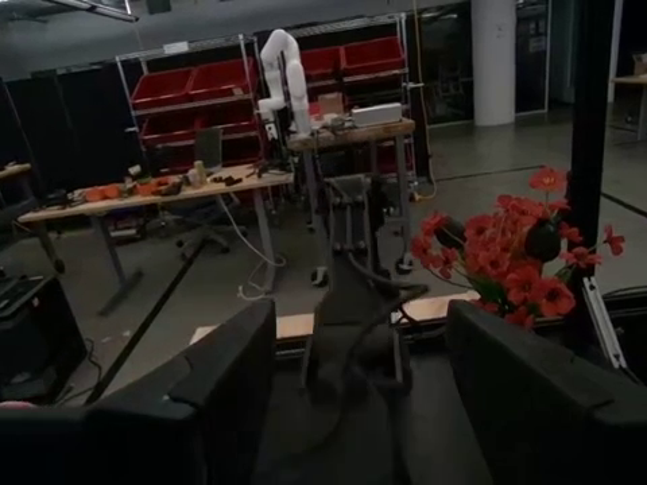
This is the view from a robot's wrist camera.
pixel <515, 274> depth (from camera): 0.40 m
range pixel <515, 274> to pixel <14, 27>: 5.64 m
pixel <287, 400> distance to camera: 0.74 m
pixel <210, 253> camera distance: 4.03 m
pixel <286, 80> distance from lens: 2.73 m
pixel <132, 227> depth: 5.03 m
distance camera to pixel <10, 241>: 3.63 m
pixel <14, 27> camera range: 4.41 m
